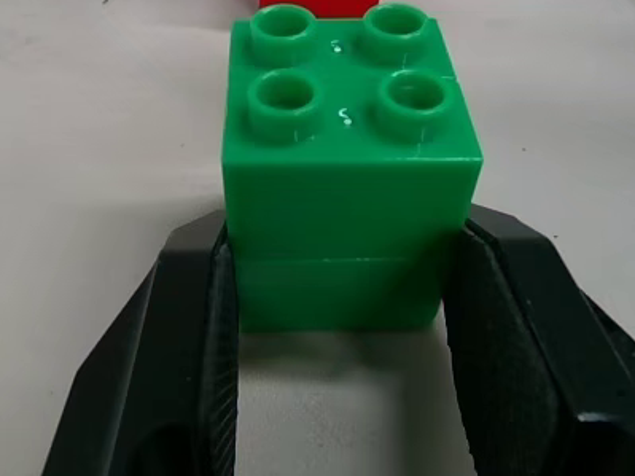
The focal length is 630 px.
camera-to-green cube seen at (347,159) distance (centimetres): 7.8
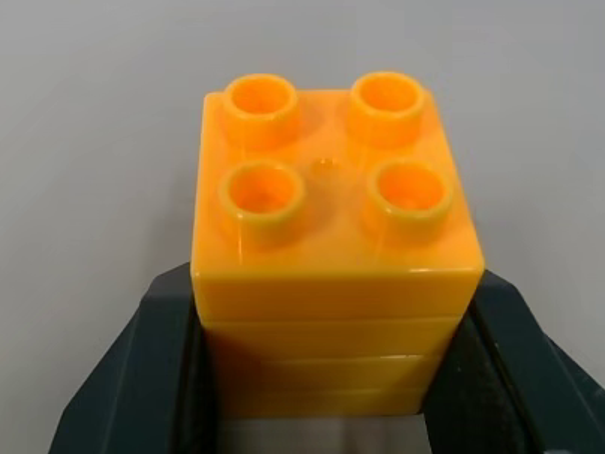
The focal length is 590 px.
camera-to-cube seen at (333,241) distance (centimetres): 6.7
